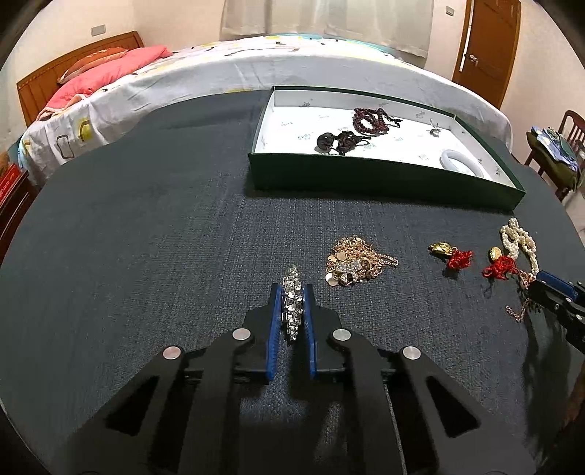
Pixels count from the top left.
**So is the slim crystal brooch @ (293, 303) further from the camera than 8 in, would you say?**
no

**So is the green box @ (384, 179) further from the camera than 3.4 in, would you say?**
yes

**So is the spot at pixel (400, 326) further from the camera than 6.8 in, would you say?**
no

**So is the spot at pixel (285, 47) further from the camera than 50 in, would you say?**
no

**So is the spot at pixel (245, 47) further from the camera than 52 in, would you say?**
no

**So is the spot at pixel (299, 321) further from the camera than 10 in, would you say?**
no

